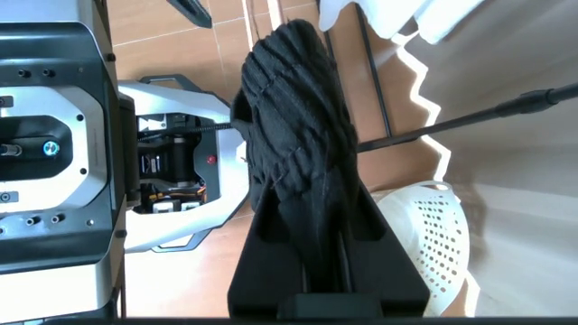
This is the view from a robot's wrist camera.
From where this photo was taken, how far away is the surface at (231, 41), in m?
Roughly 1.207 meters from the viewpoint.
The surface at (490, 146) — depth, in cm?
Around 99.5 centimeters.
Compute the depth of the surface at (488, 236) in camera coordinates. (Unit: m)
Its depth is about 1.128 meters.
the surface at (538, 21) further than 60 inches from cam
no
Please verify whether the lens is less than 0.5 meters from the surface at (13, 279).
yes
